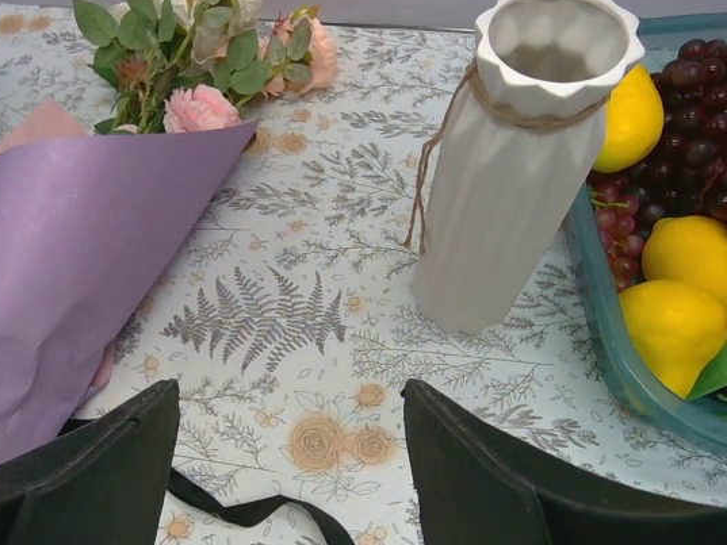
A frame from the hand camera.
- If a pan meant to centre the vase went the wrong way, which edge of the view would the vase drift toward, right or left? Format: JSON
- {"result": "right"}
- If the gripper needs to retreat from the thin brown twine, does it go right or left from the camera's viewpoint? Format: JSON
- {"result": "left"}
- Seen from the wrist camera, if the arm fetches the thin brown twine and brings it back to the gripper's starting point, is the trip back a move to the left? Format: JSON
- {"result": "yes"}
